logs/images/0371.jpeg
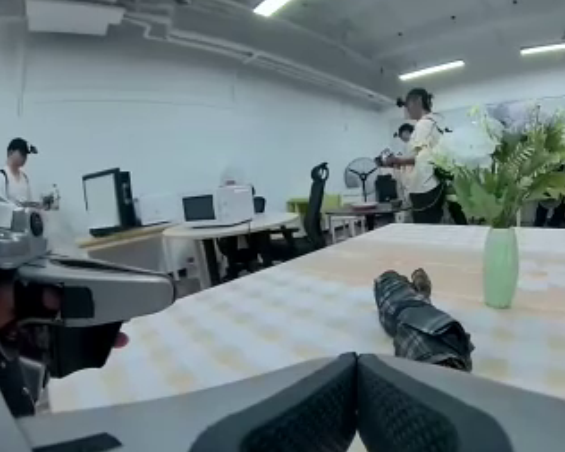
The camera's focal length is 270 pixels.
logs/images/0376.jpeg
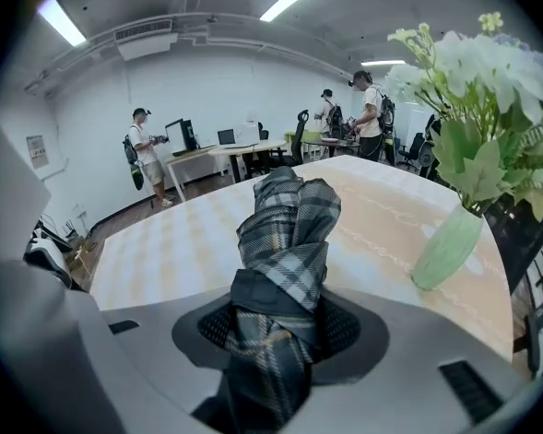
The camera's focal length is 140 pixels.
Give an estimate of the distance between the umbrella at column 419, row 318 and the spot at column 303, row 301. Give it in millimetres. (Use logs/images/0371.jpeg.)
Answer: Roughly 283 mm.
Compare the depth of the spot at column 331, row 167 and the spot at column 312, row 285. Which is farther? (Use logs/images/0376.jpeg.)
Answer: The farther one is the spot at column 331, row 167.
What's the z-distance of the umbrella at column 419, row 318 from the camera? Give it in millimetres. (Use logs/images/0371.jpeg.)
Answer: Approximately 243 mm.
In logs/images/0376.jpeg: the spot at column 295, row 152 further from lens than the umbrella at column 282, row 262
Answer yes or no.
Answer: yes
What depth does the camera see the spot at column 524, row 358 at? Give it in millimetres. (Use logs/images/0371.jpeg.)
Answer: Around 216 mm.
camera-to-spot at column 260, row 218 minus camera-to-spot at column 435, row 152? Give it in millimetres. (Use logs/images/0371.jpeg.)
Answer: By about 1712 mm.
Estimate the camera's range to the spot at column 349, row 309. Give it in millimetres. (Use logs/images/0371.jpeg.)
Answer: Approximately 441 mm.
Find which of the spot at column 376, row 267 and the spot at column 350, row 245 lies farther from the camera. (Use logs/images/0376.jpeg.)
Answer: I'd go with the spot at column 350, row 245.
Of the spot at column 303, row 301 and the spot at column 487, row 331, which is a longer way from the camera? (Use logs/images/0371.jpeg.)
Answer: That would be the spot at column 303, row 301.
